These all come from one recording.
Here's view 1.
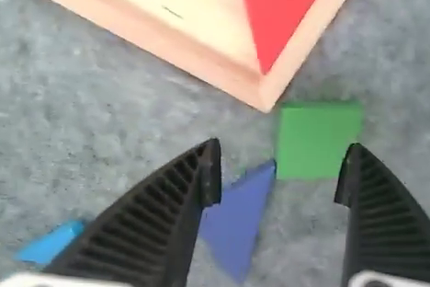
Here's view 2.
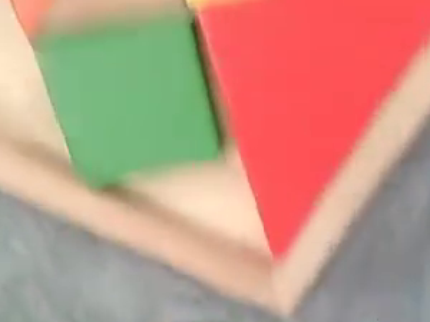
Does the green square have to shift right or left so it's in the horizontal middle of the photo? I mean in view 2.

Right

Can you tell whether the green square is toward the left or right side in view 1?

Right

